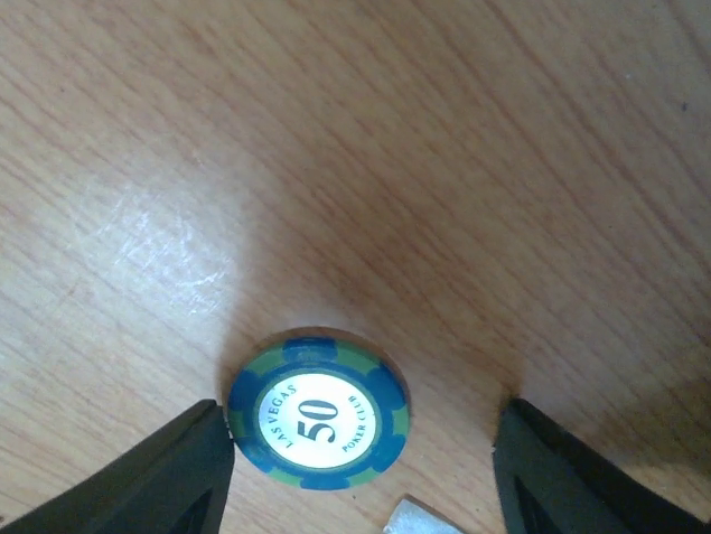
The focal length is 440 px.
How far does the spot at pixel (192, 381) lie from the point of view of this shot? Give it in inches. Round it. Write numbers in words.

Four inches

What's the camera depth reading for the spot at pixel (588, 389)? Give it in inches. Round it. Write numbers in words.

Four inches

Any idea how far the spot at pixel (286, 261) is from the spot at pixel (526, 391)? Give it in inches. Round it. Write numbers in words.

Two inches

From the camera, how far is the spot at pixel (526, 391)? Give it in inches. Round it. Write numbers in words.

Four inches

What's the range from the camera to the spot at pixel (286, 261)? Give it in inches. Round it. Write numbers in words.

Three inches

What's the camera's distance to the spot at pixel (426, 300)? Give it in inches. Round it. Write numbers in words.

Three inches

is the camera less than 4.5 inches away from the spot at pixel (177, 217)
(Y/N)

Y

